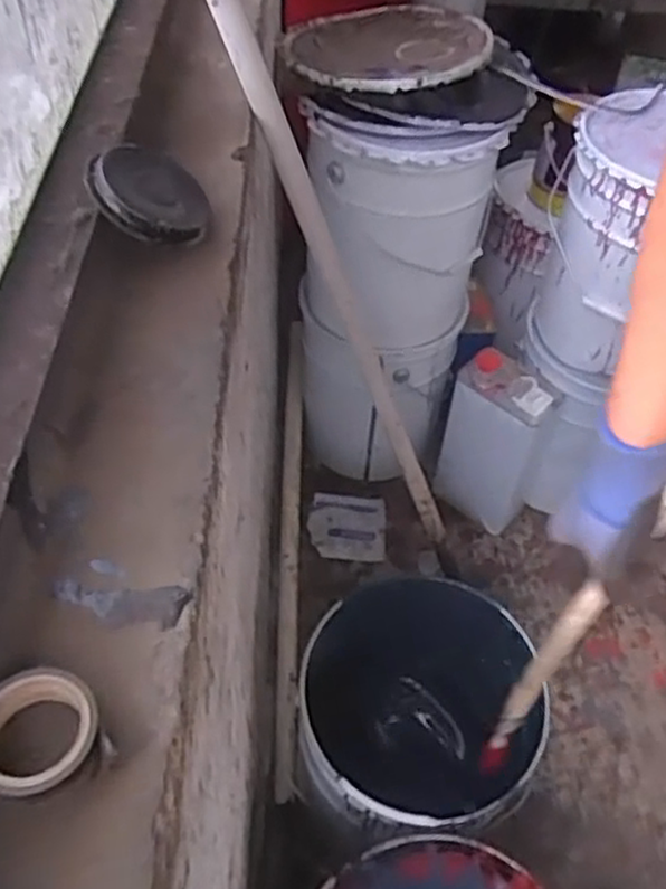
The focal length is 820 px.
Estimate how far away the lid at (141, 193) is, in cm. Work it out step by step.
Edge pixels: (98, 154), (200, 240)
Actual size ≈ 9.2 cm
Apparent size = √((200 - 98)² + (240 - 154)²) = 133 px
Distance = focal length × actual size / apparent size = 820 × 9.2 / 133 = 56.7 cm
